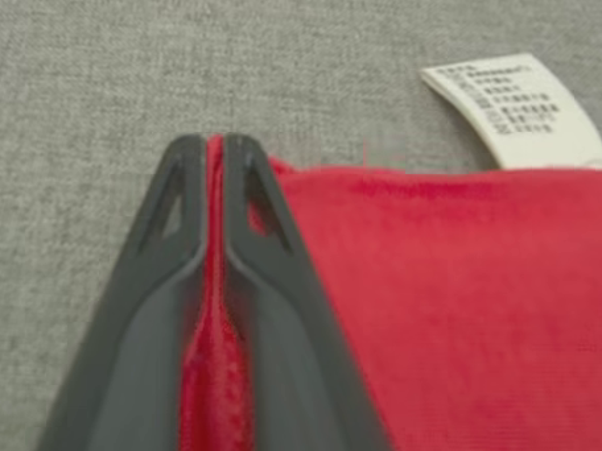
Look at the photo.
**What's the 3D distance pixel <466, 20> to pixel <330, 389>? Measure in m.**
0.104 meters.

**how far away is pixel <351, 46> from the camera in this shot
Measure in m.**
0.132 meters.

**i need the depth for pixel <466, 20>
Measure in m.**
0.144 meters.

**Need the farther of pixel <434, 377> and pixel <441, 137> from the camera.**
Pixel <441, 137>.

